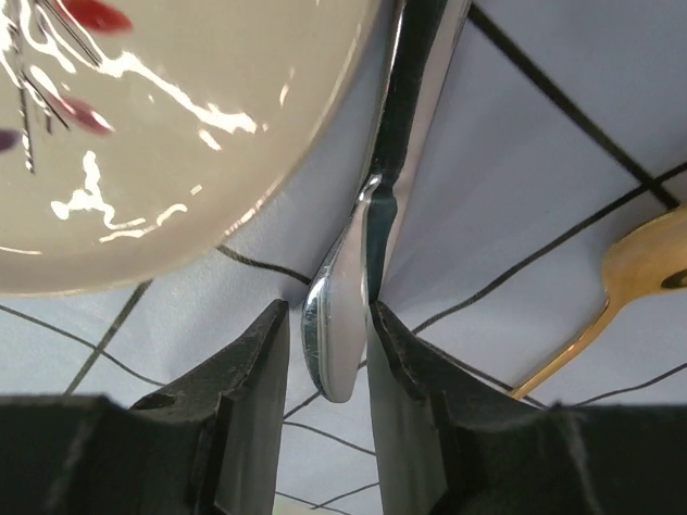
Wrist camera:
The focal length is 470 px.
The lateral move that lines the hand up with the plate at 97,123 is 5.0 centimeters left.
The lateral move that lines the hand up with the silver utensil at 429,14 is 1.9 centimeters right.
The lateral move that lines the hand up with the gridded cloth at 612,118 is 6.2 centimeters right.
